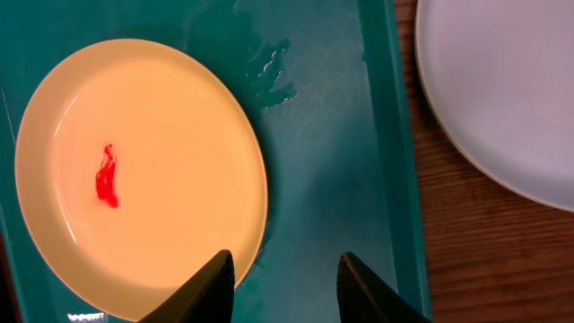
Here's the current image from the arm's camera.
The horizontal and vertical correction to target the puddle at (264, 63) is 1 centimeter to the left and 5 centimeters up.
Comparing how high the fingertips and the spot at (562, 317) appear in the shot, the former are higher.
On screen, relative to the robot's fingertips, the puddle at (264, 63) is higher.
